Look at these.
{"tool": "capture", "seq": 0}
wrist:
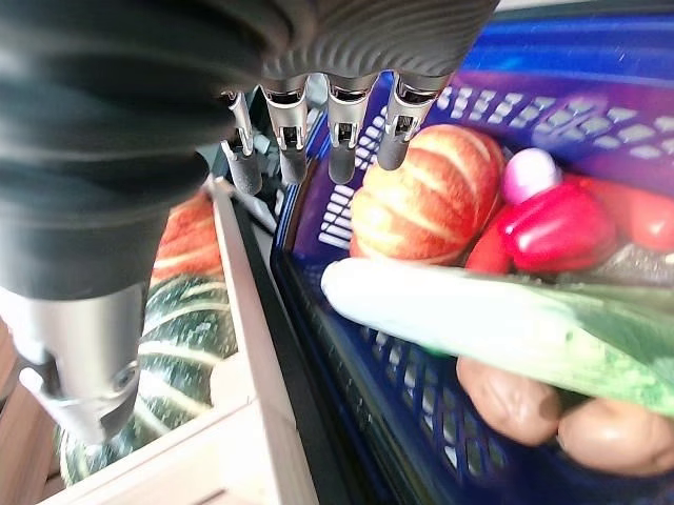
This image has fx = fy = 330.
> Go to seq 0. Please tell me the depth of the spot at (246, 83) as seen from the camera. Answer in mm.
about 60 millimetres
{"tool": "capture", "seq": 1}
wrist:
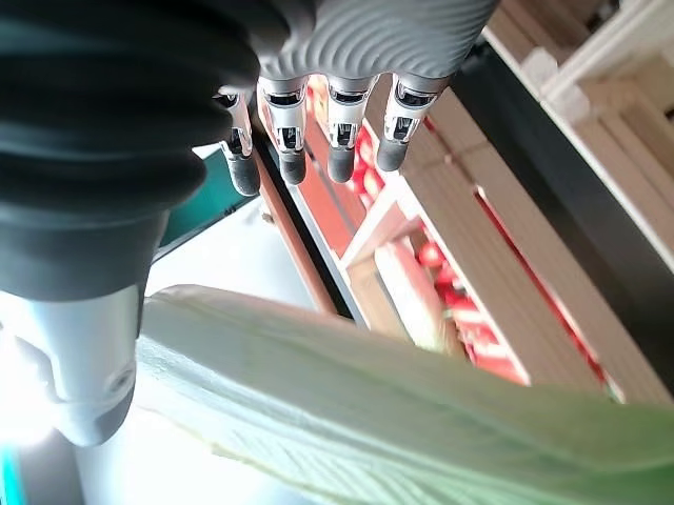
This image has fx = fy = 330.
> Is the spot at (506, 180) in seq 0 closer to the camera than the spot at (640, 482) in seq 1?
no
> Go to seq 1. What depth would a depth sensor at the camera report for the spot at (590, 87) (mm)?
about 359 millimetres
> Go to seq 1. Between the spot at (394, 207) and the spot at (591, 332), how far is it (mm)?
about 270 millimetres
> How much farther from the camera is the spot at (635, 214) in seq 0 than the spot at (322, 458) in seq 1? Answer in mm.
154 millimetres
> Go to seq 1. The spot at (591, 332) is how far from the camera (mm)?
about 366 millimetres
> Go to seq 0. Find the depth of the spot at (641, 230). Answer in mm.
about 259 millimetres
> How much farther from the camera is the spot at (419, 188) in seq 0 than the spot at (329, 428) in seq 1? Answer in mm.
226 millimetres
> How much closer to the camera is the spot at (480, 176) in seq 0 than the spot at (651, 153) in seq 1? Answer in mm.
51 millimetres
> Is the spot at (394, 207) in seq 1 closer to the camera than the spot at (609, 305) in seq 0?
no
